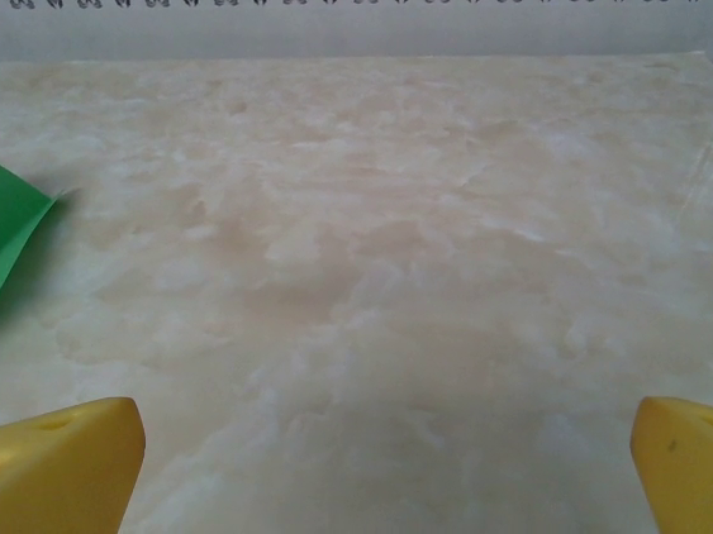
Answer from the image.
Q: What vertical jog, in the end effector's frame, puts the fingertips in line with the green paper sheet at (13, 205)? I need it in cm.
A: 2.9 cm down
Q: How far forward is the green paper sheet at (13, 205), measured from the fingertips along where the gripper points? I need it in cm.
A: ~18.0 cm
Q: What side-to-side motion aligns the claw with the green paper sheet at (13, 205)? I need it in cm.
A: 20.2 cm left
